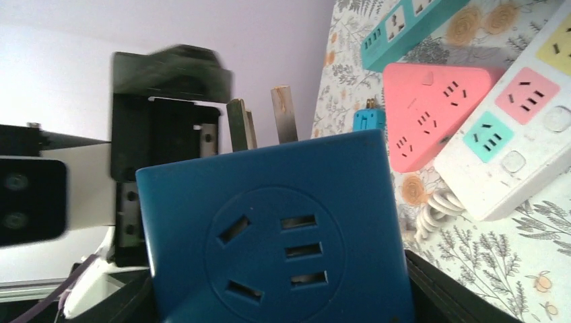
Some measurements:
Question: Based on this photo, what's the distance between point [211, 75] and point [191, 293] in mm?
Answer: 89

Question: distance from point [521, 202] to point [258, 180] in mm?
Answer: 275

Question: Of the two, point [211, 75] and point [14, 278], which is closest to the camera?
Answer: point [211, 75]

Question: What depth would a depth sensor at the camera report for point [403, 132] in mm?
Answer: 346

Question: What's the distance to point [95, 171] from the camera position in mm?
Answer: 163

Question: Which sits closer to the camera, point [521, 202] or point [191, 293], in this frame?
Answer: point [191, 293]

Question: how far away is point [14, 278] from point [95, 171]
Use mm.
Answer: 757

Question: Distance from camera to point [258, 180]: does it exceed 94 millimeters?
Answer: no

